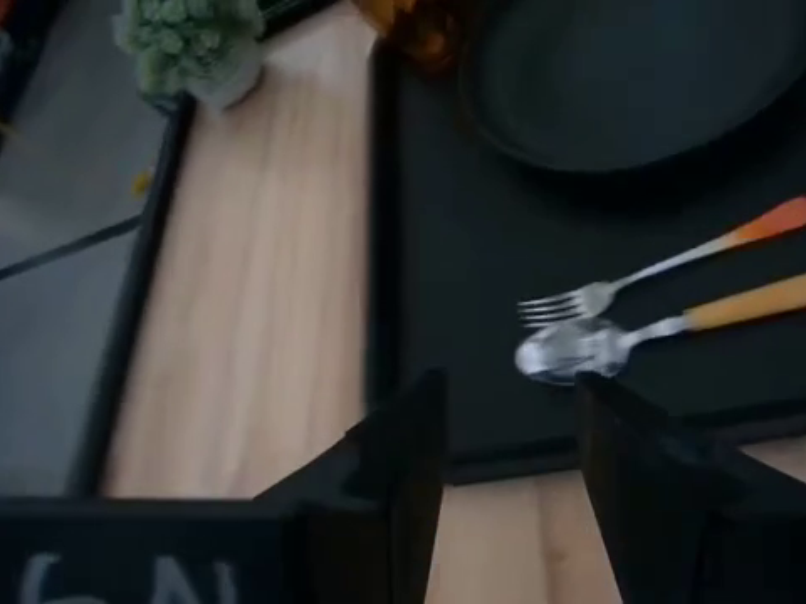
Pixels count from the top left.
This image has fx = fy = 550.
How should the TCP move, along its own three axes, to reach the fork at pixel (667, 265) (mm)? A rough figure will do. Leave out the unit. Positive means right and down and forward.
+107, +33, +219
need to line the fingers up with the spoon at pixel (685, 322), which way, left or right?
right
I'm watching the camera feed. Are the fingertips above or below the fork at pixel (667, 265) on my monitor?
below
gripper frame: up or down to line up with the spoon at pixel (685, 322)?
down
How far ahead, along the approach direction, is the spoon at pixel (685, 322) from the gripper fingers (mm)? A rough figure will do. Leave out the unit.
189
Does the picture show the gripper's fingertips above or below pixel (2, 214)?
below
